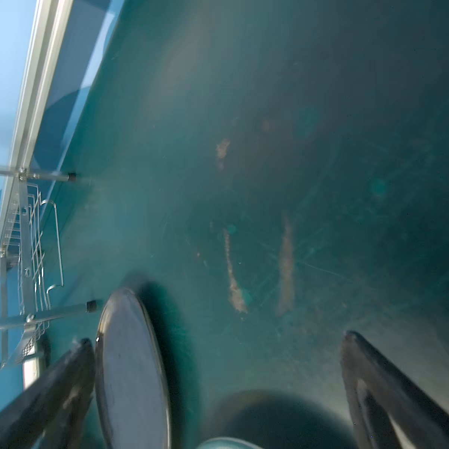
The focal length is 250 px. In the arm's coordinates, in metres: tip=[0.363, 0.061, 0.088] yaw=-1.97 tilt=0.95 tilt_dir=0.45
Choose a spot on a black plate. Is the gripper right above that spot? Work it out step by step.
Black plate: pixel (130, 369)
Where the gripper would land: (304, 306)
Offset right in the image ≈ -0.196 m
Offset up in the image ≈ -0.098 m
Image right, in the arm's axes = (cos(yaw), sin(yaw)) = (cos(-1.97), sin(-1.97)) = (-0.389, -0.921)
Image up, in the arm's axes = (-sin(yaw), cos(yaw)) = (0.921, -0.389)
Move = offset right × image right + offset up × image up = -0.196 × (-0.389, -0.921) + (-0.098) × (0.921, -0.389) = (-0.014, 0.219) m
Goal = tip + move = (0.363, 0.061) + (-0.014, 0.219) = (0.349, 0.280) m
Distance to move = √((-0.014)² + 0.219²) = 0.219 m
Lined up (within 0.02 m)? 0.219 ≥ 0.02, so no
